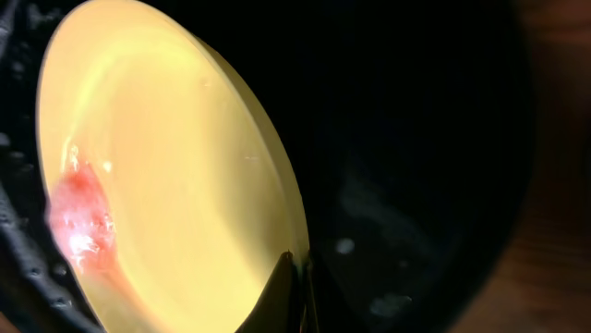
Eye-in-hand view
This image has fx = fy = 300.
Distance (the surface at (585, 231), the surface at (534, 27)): 6 inches
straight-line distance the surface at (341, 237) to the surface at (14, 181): 8 inches
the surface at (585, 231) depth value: 8 inches
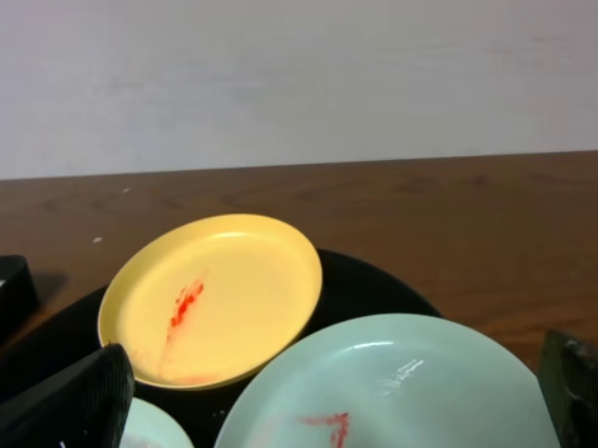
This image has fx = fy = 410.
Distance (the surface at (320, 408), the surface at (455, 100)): 17 inches
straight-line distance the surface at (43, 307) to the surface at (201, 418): 9 inches
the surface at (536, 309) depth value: 13 inches
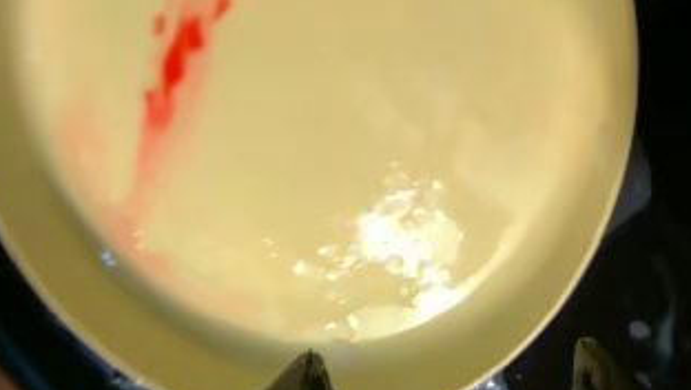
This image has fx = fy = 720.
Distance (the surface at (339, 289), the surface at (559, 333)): 2 inches
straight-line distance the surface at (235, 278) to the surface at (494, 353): 3 inches
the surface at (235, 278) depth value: 8 inches
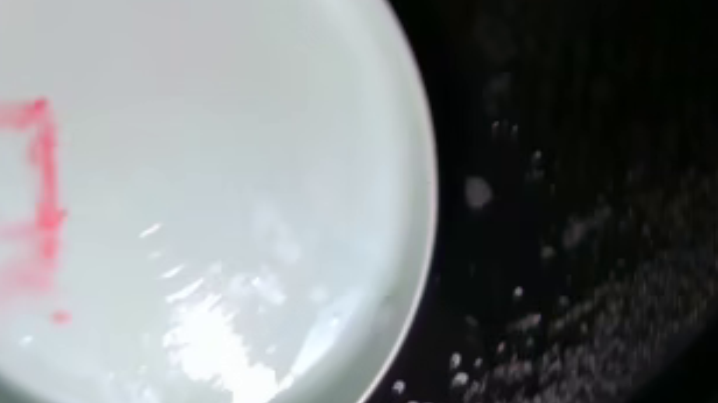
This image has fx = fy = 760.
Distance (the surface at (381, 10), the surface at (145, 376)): 5 inches
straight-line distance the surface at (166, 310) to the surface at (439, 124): 4 inches
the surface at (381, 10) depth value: 8 inches
